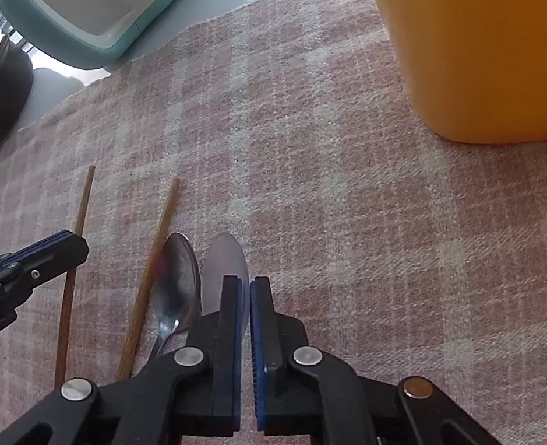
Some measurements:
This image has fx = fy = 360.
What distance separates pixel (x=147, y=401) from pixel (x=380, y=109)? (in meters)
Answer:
0.150 meters
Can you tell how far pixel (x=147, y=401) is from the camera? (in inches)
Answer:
2.5 inches
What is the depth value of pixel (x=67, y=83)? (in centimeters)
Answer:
30.9 centimeters
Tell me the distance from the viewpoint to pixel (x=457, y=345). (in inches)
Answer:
4.7 inches
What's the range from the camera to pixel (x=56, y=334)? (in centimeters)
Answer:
21.5 centimeters
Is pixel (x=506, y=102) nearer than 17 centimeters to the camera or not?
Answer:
Yes
